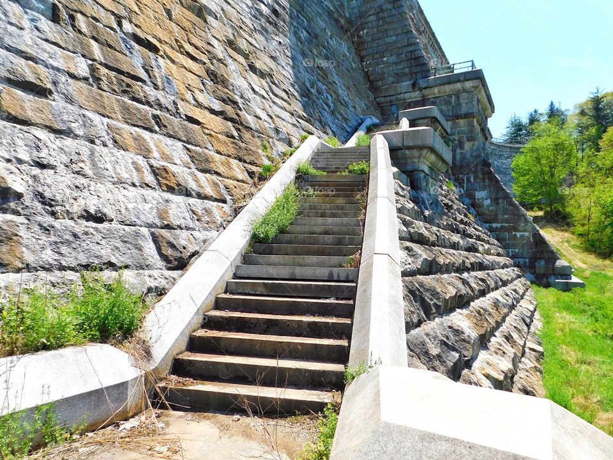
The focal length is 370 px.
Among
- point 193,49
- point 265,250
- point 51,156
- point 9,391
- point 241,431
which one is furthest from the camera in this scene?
point 193,49

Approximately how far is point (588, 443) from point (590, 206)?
26.7 meters

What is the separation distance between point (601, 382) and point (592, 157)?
3286 cm

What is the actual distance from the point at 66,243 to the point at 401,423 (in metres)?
3.37

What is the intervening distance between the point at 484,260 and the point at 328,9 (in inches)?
557

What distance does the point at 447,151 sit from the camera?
28.3 feet

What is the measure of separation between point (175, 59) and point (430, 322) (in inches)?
228

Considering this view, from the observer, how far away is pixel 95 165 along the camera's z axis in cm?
413

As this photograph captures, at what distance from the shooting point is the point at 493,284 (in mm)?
8953

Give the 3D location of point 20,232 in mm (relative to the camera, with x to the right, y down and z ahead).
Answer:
(-2477, 19, 3199)

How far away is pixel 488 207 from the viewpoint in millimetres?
15016

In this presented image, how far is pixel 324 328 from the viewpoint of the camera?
404 cm

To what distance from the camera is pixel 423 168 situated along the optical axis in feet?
26.2

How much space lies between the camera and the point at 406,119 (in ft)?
36.6

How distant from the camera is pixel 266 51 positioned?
33.2 ft

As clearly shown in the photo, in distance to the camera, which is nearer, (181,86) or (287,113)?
(181,86)

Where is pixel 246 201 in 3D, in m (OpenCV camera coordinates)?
(-1.04, -0.49, 6.40)

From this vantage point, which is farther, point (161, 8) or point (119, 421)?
point (161, 8)

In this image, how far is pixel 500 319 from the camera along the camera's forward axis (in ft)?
24.6

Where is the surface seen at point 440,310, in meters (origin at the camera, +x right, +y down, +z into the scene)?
(1.83, 1.10, 5.05)

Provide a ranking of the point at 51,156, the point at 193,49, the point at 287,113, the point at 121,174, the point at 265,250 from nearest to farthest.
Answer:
1. the point at 51,156
2. the point at 121,174
3. the point at 265,250
4. the point at 193,49
5. the point at 287,113

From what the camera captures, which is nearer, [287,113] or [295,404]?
[295,404]

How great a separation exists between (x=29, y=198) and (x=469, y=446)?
152 inches
